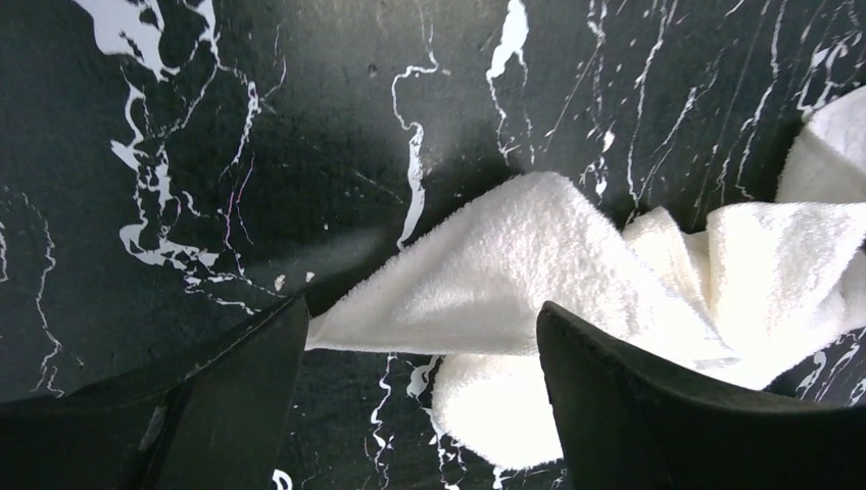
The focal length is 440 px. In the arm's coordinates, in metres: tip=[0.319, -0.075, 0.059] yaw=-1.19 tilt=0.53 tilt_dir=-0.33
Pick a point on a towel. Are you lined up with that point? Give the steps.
Towel: pixel (734, 296)
Going straight down, the gripper lands at: (385, 250)
Offset right in the image ≈ 0.157 m
Offset up in the image ≈ -0.032 m
Image right, in the arm's axes = (cos(yaw), sin(yaw)) = (cos(-1.19), sin(-1.19)) = (0.372, -0.928)
Image up, in the arm's axes = (-sin(yaw), cos(yaw)) = (0.928, 0.372)
Move = offset right * image right + offset up * image up = 0.157 * (0.372, -0.928) + (-0.032) * (0.928, 0.372) = (0.029, -0.158) m
Target = tip + move = (0.319, -0.075) + (0.029, -0.158) = (0.348, -0.233) m
Length of the move = sqrt(0.029^2 + (-0.158)^2) = 0.161 m
Lined up (within 0.02 m)? 0.161 >= 0.02, so no
